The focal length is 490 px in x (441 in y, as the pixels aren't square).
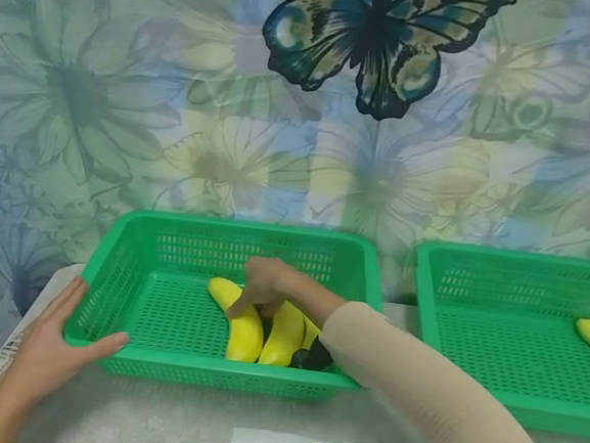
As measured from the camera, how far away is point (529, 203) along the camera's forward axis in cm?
62.0

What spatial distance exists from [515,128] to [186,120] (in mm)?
361

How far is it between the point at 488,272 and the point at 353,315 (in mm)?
315

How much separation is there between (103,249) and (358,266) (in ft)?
1.058

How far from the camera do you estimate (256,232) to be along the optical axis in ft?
2.183

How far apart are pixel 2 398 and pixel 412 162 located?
495 millimetres

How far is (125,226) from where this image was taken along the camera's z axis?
626 millimetres

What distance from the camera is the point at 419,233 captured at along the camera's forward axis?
657 mm

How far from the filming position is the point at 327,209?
652mm

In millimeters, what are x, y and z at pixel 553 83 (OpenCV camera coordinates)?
(249, -147, 524)

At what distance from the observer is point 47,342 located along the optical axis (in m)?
0.442

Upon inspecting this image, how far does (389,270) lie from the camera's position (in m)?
0.683

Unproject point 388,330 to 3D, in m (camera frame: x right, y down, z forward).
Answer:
(0.082, 0.107, 0.432)

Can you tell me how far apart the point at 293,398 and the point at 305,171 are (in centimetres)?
30.4

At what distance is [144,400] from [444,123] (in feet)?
1.566

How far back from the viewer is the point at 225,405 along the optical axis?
53.6 cm

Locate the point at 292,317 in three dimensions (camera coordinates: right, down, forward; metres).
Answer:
(-0.004, 0.136, 0.617)

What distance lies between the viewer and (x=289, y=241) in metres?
0.672
